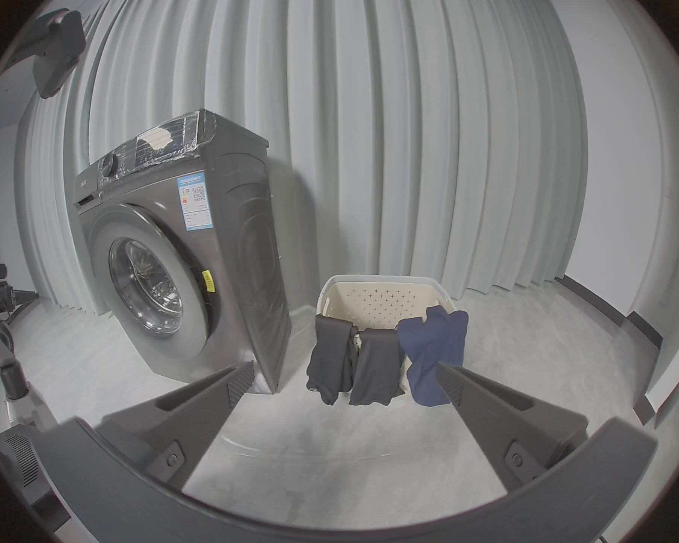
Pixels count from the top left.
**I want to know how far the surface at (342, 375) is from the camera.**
49.1 cm

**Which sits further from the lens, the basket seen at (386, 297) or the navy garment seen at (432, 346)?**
The basket

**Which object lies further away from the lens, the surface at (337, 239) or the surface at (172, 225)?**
The surface at (337, 239)

